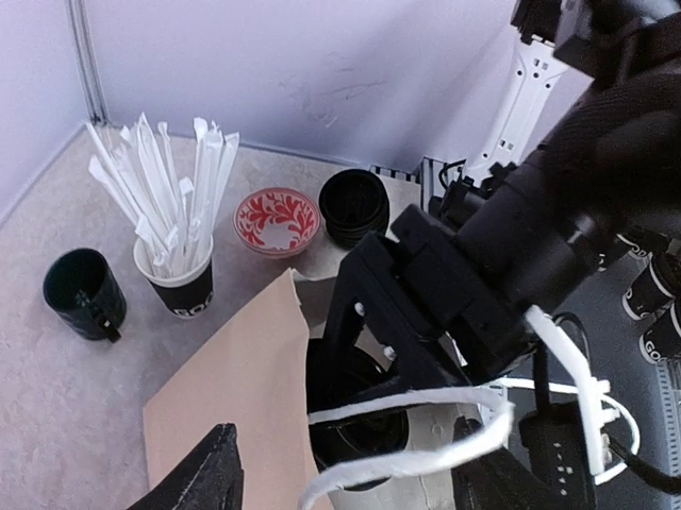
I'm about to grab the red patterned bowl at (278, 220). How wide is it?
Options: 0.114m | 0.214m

0.114m

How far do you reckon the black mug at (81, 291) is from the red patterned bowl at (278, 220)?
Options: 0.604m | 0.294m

0.294m

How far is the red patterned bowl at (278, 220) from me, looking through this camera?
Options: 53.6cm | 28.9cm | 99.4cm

53.6cm

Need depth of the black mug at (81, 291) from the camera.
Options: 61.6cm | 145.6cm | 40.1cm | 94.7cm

40.1cm

